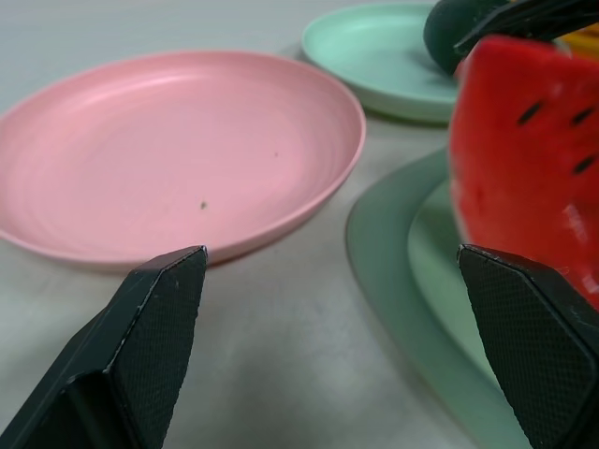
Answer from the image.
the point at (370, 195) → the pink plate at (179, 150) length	11.5 centimetres.
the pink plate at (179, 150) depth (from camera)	21.8 centimetres.
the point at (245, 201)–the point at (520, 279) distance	13.6 centimetres.
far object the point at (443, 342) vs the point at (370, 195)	The point at (370, 195).
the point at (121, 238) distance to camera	16.8 centimetres.
